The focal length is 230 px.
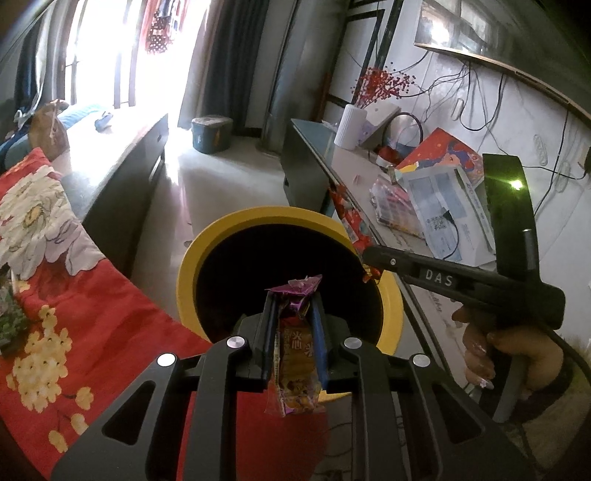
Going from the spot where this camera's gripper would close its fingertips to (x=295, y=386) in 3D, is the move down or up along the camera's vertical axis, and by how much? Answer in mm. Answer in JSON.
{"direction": "down", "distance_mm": 33}

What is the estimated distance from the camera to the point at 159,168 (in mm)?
1198

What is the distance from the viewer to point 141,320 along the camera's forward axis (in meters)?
0.119

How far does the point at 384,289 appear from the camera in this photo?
283 mm

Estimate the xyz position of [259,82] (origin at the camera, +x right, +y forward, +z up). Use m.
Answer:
(-0.293, 1.558, 1.357)

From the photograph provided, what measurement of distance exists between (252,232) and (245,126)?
185.5 centimetres

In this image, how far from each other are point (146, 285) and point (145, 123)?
77.4 centimetres

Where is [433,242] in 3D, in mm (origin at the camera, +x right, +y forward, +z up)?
(371, 520, 2)

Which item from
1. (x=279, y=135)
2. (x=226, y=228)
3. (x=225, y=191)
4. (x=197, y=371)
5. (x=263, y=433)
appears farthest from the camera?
(x=279, y=135)

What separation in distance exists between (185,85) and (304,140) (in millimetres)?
1322

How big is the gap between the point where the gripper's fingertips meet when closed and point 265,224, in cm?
21.5

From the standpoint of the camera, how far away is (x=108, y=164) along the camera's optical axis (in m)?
0.512

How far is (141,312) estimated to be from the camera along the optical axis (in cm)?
12.4

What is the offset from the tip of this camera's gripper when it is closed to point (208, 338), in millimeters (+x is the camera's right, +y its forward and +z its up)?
(-79, 58, -55)

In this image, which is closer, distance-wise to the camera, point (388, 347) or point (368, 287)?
point (388, 347)

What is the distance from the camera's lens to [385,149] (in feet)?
2.767

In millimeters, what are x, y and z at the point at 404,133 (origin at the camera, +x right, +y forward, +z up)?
(488, 829, 483)

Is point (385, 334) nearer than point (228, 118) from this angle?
Yes

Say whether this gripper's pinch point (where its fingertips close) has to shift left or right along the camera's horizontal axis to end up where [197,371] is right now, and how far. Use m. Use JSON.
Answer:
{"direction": "left", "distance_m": 0.032}

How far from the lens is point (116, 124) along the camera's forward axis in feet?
2.523

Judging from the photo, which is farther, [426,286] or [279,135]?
[279,135]

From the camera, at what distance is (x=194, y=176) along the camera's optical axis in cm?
130.6

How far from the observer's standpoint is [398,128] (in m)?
0.863

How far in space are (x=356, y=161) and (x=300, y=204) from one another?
12.39 inches

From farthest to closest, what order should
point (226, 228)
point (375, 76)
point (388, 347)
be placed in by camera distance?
1. point (375, 76)
2. point (226, 228)
3. point (388, 347)

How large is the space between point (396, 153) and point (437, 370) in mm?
966

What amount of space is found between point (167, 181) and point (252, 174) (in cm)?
56.6
